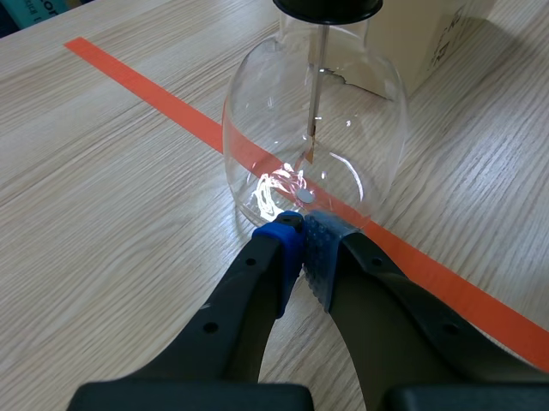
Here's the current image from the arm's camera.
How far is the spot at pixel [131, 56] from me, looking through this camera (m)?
That's 0.312 meters.
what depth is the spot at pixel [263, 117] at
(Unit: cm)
About 14.7 centimeters from the camera.
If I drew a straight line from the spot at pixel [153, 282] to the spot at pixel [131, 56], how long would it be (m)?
approx 0.234 meters
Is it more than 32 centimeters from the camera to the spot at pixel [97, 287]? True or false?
False.
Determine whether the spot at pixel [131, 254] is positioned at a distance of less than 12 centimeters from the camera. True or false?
False.
